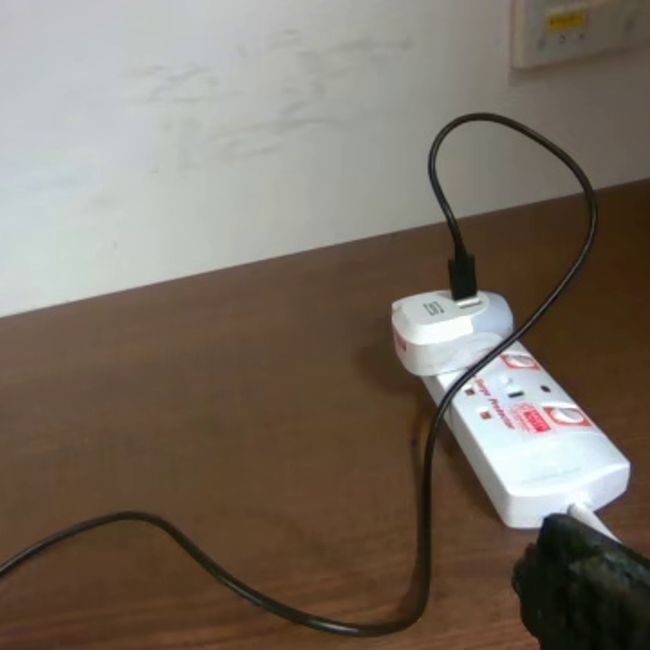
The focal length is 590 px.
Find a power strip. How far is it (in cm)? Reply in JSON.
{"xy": [547, 463], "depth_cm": 28.4}
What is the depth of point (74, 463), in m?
0.392
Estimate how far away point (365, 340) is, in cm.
45.9
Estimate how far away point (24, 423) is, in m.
0.445
